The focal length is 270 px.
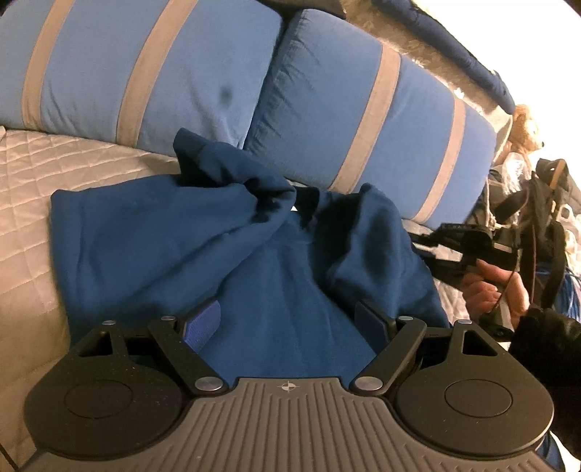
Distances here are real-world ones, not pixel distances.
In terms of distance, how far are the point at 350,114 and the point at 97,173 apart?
37.6 cm

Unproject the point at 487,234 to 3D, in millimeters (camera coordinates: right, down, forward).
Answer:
(276, -13, 298)

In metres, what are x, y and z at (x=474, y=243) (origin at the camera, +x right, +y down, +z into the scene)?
(0.266, -0.001, 0.318)

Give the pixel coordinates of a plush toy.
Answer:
(527, 127)

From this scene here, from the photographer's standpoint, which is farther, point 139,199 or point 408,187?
point 408,187

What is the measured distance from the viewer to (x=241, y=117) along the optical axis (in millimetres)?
356

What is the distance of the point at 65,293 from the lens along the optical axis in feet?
0.49

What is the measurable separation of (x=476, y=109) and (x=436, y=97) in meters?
0.26

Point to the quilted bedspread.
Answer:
(25,203)

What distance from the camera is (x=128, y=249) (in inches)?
7.67

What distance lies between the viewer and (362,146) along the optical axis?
15.98 inches

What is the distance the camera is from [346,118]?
380 mm

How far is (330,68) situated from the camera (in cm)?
34.3

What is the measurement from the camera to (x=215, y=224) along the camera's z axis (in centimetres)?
25.5

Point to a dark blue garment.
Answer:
(182, 236)

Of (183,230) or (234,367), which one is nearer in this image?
(234,367)

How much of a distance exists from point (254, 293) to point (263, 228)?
0.07 m

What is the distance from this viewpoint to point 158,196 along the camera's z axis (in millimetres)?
257

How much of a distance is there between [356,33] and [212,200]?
36.3 cm
